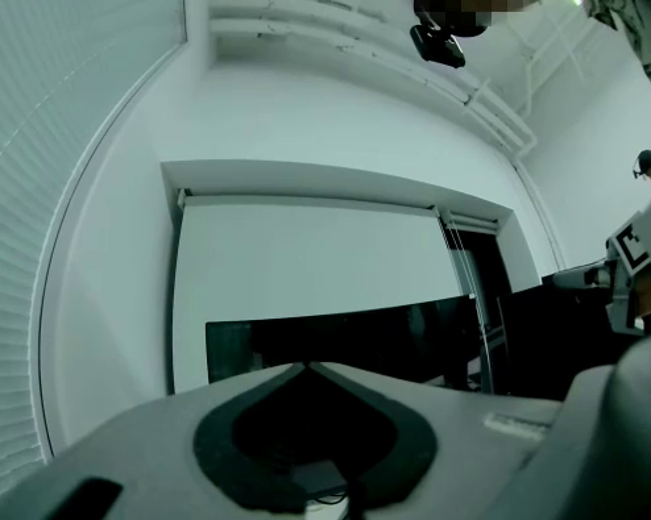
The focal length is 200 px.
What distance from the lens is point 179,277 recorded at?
0.545 metres

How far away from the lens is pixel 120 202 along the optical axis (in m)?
0.329

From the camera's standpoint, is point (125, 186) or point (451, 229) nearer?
point (125, 186)

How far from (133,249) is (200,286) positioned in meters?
0.234

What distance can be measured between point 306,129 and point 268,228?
0.469 meters

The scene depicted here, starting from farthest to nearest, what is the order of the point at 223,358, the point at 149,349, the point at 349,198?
the point at 349,198 → the point at 149,349 → the point at 223,358

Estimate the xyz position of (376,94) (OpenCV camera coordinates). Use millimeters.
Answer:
(399, -1206, 1219)

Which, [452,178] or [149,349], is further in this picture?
[452,178]

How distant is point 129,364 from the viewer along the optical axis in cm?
31.6

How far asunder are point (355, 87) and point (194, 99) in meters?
1.052

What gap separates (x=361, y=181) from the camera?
32.39 inches

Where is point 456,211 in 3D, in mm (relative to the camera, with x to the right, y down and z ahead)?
(845, -315, 1174)

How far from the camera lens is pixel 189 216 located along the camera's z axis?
2.061 feet

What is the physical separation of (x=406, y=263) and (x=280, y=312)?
586mm

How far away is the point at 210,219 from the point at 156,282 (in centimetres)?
29.6

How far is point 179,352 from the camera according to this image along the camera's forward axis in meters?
0.466

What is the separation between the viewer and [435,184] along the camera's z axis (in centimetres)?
91.2

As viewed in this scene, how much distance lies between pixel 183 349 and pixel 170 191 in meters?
0.583

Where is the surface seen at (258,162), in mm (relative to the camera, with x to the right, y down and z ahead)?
(-226, -346, 636)

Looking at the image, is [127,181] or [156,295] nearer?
[127,181]

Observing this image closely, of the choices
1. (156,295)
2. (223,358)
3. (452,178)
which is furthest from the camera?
(452,178)

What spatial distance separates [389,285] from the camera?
79.4cm

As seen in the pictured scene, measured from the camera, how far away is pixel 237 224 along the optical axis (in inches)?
26.75
